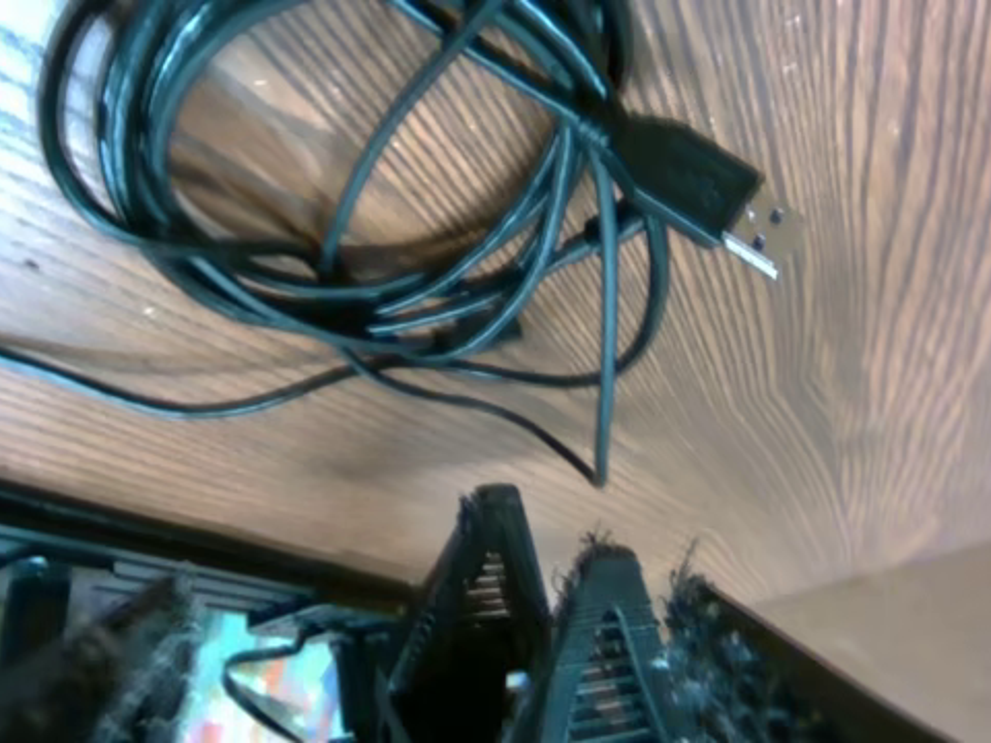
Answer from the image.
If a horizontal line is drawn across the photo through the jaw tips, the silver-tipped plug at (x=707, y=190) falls above it.
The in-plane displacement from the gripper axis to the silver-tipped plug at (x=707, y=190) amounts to 5.4 centimetres right and 4.6 centimetres up.
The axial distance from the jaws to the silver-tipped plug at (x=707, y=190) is 6.3 centimetres.
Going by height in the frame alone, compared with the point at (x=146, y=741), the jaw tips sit higher.
